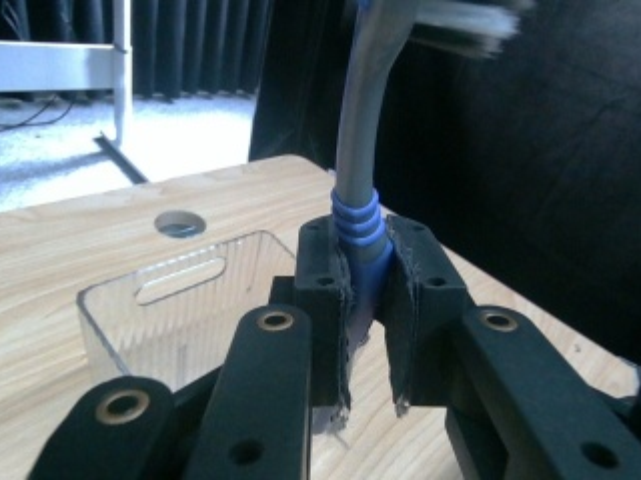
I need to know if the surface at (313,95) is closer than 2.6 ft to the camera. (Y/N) N.
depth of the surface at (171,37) 6.7 ft.
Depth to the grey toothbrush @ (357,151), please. 0.3 ft.
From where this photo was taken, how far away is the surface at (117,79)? 5.0 ft.
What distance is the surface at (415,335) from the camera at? 0.3 ft.
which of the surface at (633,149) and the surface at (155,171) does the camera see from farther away The surface at (155,171).
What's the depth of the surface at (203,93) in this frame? 7.7 ft.
